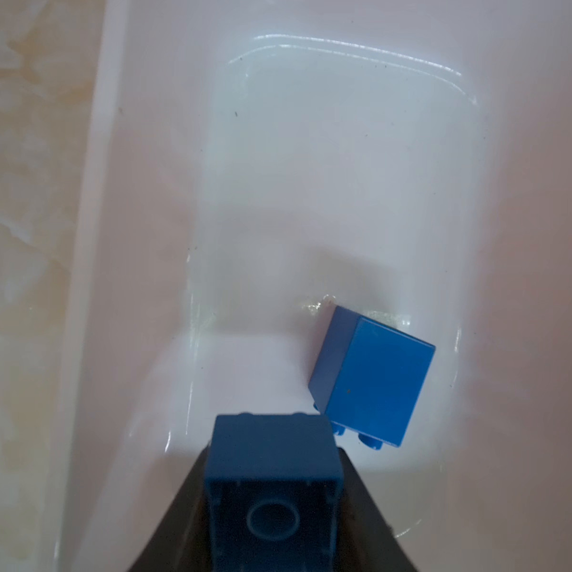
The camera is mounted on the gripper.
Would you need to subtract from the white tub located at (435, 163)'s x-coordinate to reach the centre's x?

yes

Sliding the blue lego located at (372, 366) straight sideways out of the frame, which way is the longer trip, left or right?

left

